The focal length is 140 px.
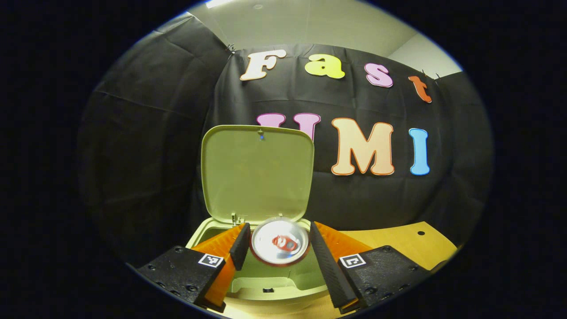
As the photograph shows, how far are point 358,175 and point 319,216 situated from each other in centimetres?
28.9

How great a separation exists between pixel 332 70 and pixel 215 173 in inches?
31.12

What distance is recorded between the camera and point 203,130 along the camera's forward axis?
66.4 centimetres

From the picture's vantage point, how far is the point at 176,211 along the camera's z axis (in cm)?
49.0

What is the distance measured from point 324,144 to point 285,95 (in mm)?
327

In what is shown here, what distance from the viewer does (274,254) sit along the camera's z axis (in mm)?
97

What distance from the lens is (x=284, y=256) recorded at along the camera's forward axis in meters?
0.10

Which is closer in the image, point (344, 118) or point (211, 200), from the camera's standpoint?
point (211, 200)

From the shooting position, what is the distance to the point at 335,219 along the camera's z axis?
605 millimetres

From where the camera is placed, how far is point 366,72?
1.762 feet

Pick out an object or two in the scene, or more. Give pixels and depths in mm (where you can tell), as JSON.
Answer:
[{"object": "green bin", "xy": [266, 290]}, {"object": "red pop can", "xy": [280, 241], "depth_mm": 104}]

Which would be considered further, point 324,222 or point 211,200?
point 324,222

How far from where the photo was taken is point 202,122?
0.64 m

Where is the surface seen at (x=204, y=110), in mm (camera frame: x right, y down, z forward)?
(-426, -313, 626)

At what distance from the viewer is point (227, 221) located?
21.9cm

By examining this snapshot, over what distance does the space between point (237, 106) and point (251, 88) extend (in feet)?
0.44

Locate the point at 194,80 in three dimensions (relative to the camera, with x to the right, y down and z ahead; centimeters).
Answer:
(-42.8, -43.7, 46.4)

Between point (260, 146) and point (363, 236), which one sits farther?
point (363, 236)
